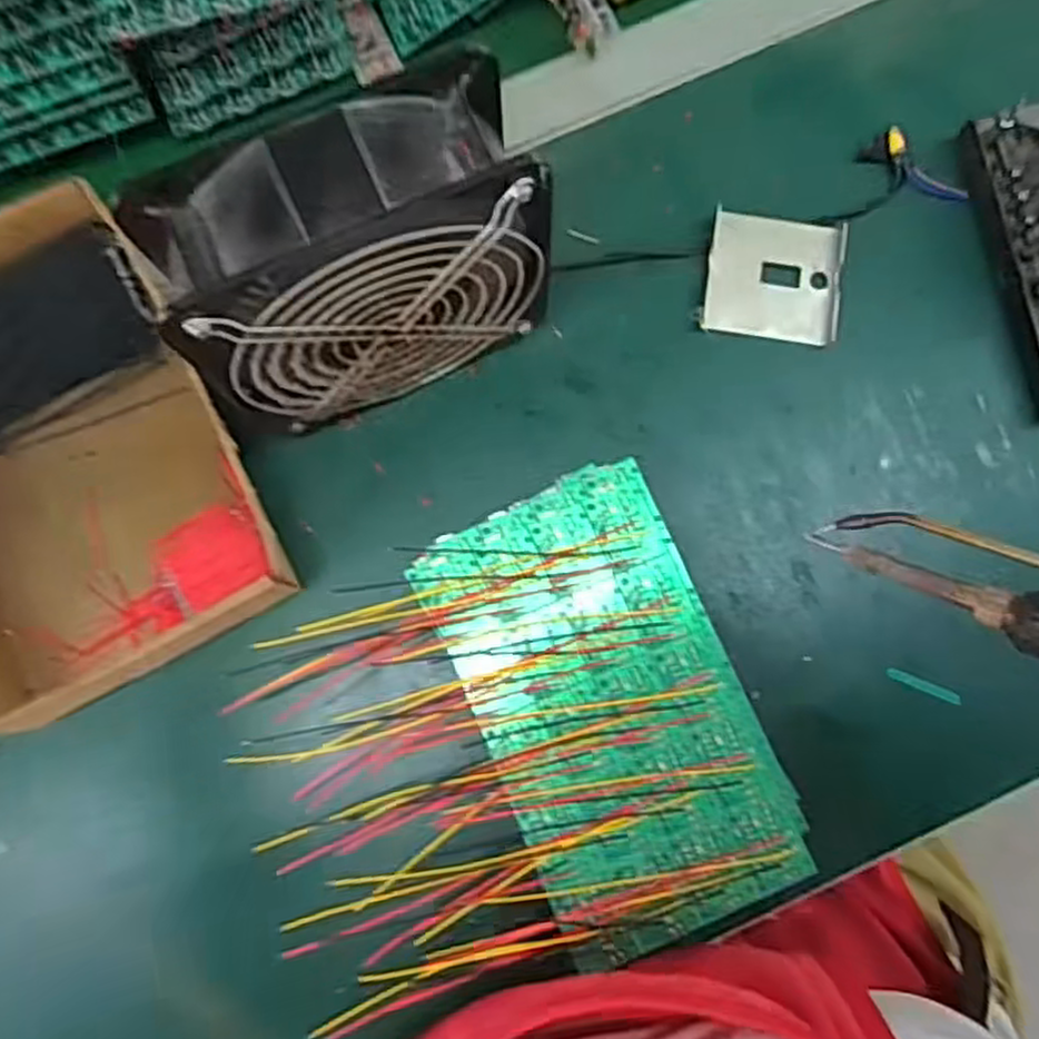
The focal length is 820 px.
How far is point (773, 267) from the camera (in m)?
0.421
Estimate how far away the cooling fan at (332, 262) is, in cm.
35.5
